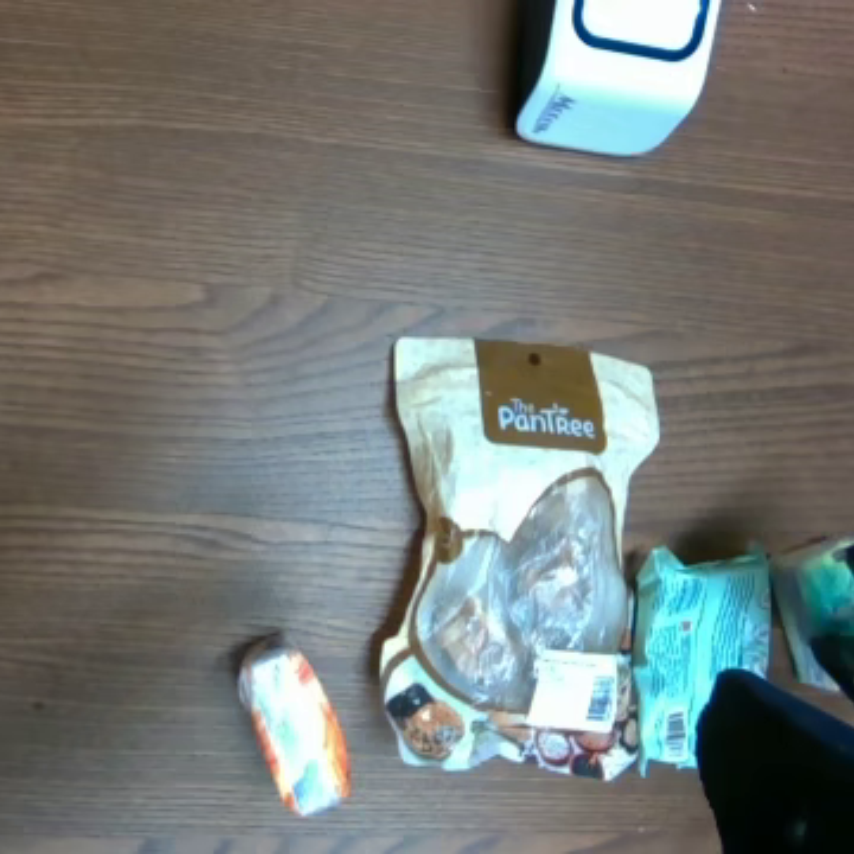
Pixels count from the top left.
* **gap fingertips the barcode label located at (x=677, y=750):** 0.39m
